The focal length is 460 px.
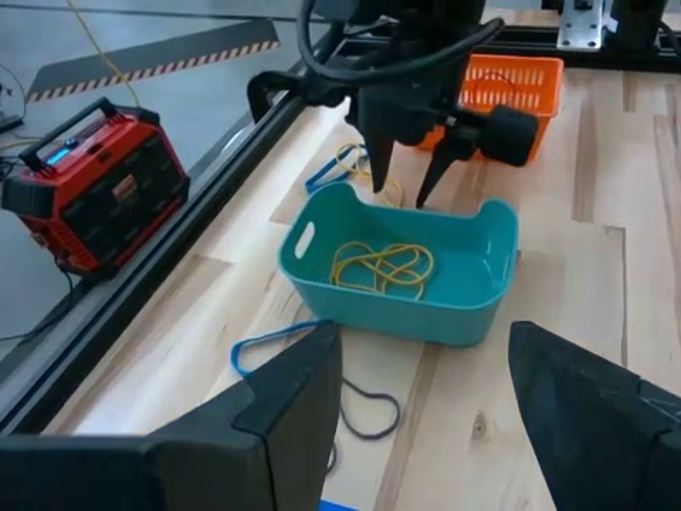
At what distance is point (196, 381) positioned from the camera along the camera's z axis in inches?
13.00

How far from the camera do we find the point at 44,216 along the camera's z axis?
1415 millimetres

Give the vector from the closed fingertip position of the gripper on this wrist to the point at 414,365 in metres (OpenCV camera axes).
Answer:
(0.030, 0.054, 0.200)

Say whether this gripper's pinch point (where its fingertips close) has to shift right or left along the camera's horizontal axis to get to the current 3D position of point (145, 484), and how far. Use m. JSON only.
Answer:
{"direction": "left", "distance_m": 0.036}

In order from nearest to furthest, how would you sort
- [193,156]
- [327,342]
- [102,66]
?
[327,342] < [193,156] < [102,66]

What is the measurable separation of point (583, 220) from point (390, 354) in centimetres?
20.3

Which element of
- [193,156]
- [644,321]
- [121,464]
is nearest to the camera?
[121,464]

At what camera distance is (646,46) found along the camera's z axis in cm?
50.3

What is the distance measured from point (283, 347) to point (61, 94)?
3056 mm

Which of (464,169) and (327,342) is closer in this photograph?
(327,342)

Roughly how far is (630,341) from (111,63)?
11.132 ft

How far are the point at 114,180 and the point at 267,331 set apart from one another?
1414 mm

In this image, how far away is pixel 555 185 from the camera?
405mm

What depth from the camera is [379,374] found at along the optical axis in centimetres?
30.8

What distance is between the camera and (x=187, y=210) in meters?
0.431

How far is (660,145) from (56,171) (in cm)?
154.6

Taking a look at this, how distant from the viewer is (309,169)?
18.87 inches

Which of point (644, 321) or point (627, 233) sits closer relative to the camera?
point (644, 321)

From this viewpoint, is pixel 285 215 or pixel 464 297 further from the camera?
pixel 285 215

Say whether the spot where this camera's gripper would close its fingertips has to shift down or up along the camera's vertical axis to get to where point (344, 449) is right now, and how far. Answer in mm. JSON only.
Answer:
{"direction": "down", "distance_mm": 98}

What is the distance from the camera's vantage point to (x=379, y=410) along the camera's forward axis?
29.0 cm

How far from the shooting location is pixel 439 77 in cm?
29.2

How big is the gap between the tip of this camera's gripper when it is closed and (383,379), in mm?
207

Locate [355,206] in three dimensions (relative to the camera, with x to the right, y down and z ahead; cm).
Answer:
(1.3, -3.9, 36.9)

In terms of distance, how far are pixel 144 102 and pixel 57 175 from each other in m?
1.315

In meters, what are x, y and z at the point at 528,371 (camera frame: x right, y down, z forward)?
(0.039, 0.024, 0.091)

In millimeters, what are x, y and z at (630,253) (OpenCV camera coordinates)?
(228, -2, 339)
